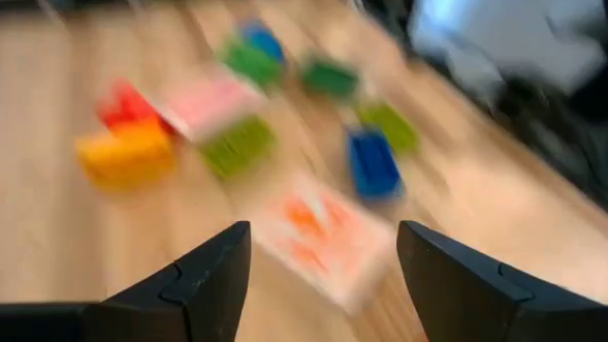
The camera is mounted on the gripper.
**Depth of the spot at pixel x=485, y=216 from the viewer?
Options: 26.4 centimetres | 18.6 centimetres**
26.4 centimetres

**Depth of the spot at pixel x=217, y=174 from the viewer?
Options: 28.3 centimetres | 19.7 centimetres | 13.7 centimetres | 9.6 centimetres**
28.3 centimetres

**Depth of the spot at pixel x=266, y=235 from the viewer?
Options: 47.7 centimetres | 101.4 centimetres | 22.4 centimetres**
22.4 centimetres

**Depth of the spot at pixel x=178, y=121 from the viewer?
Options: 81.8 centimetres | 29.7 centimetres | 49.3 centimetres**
29.7 centimetres

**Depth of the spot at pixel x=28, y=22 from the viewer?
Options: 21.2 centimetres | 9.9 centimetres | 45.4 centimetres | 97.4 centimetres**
45.4 centimetres

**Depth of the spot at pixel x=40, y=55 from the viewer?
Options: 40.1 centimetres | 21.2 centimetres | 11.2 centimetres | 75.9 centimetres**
40.1 centimetres

